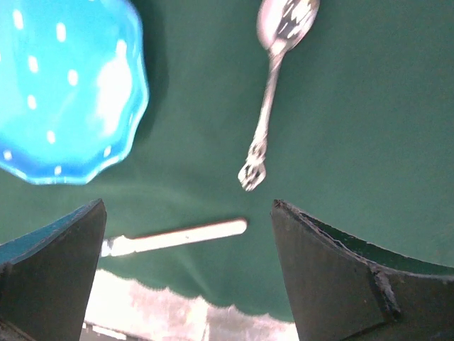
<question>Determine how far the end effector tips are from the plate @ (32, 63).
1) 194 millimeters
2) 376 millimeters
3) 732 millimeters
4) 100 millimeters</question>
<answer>1</answer>
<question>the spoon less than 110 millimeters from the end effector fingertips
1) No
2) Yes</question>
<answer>1</answer>
